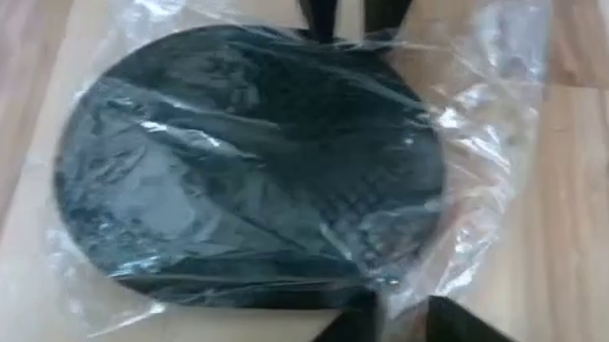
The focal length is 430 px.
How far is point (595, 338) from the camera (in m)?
0.11
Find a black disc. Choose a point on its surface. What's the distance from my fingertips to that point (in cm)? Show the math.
Where the fingertips would meet: at (403, 309), depth ~ 10.9 cm
Black disc: at (248, 176), depth ~ 11.4 cm
Ahead = object depth - fingertip depth = 11.4 - 10.9 = 0.5 cm
Right of the fingertips ~ -4.1 cm
Down from the fingertips ~ -3.4 cm
Total distance = sqrt(ahead**2 + right**2 + down**2) = sqrt(0.5**2 + (-4.1)**2 + (-3.4)**2) = 5.3 cm
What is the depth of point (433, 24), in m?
0.14
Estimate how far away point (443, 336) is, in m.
0.09
